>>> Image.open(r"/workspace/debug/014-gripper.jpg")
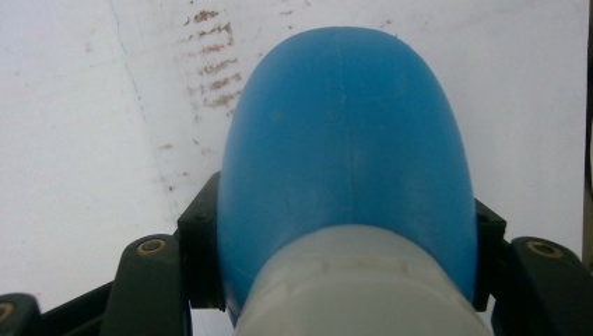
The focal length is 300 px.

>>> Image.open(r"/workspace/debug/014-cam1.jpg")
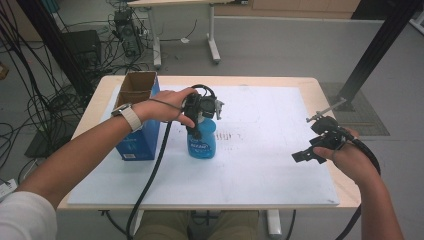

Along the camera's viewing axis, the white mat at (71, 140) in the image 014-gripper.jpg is 22.2 cm out.
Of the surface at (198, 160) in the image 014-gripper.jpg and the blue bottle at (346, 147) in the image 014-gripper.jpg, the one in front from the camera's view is the blue bottle at (346, 147) in the image 014-gripper.jpg.
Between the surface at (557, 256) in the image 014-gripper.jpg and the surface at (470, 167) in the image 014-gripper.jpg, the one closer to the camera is the surface at (557, 256) in the image 014-gripper.jpg.
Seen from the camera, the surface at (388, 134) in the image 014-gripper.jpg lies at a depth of 7.4 cm.
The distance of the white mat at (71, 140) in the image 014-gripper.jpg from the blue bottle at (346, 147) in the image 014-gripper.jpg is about 23.3 cm.
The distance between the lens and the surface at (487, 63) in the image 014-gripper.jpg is 19.9 cm.
